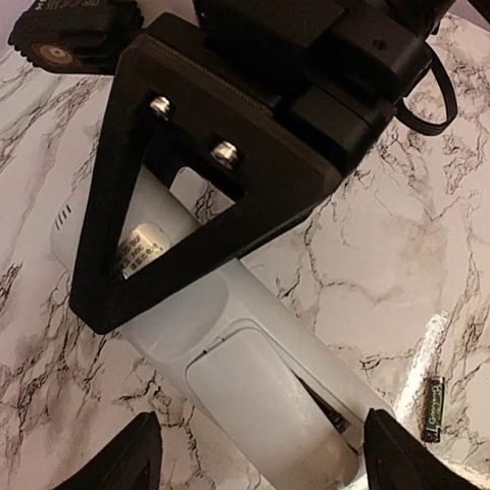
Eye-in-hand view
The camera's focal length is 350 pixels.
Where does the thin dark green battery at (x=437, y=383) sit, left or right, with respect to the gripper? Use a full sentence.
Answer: The lateral correction needed for the thin dark green battery at (x=437, y=383) is to the right.
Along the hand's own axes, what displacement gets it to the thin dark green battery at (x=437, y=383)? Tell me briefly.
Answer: You'd move 10.9 cm right, 6.2 cm down and 7.2 cm forward.
